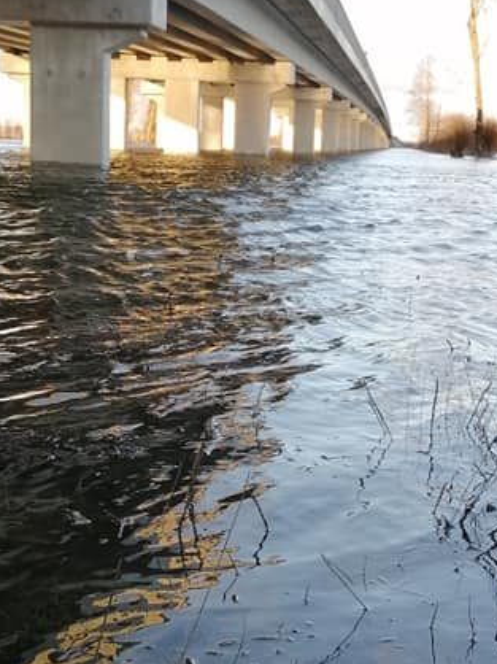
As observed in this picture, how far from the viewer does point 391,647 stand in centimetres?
277

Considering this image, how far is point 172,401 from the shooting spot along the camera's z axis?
202 inches

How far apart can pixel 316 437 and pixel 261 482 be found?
68 centimetres

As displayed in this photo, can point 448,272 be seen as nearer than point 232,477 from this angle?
No

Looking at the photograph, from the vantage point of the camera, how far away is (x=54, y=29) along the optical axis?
24.6 meters

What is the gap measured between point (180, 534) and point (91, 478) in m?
0.65

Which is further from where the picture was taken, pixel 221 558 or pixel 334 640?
pixel 221 558

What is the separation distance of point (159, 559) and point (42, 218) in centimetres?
1062

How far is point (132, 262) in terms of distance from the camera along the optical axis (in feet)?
32.8

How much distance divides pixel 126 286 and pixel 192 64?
128 feet

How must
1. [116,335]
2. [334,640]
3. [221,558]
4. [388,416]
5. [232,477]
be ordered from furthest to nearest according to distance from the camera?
1. [116,335]
2. [388,416]
3. [232,477]
4. [221,558]
5. [334,640]

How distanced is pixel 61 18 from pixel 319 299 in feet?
55.8

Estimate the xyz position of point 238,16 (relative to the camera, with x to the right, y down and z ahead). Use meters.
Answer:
(-0.24, -8.39, 28.96)

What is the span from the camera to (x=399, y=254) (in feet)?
39.8

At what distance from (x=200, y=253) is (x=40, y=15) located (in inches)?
578

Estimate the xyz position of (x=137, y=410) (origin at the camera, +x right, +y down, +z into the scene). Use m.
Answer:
(-0.50, 0.36, 4.94)

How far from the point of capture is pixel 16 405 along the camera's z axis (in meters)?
4.93

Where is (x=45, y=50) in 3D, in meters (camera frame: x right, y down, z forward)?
(-4.58, -6.38, 24.83)

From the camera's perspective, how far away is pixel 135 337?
21.7ft

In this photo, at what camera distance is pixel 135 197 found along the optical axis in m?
18.0

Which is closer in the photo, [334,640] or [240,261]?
[334,640]

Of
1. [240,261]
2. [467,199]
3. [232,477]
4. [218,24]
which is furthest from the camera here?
[218,24]

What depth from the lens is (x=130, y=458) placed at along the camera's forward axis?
424cm
